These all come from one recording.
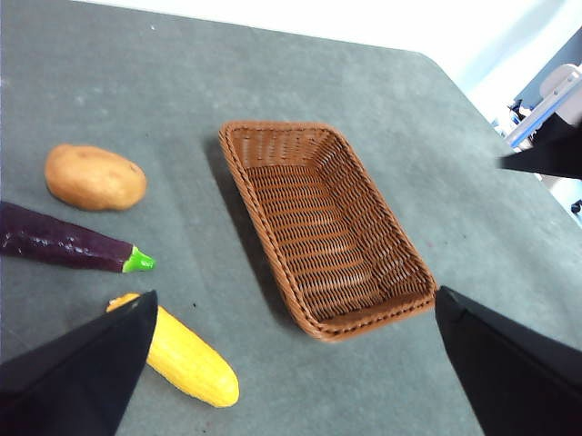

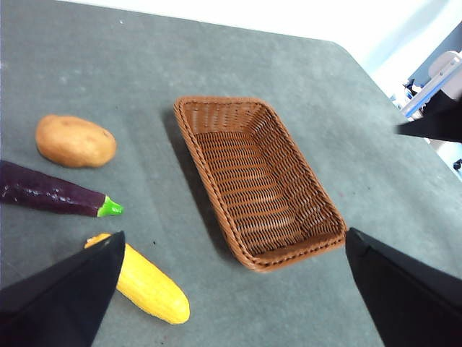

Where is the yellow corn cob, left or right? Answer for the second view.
left
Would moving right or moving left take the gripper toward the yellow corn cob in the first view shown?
left
